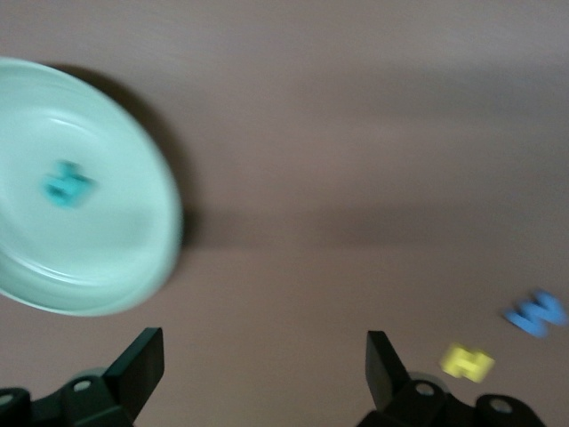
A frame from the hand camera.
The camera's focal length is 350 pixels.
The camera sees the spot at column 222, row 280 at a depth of 301 mm.
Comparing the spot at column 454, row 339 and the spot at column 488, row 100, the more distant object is the spot at column 454, row 339.
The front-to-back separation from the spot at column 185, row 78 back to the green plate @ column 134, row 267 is 47 mm.
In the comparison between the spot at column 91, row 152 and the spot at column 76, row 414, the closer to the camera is the spot at column 76, row 414.
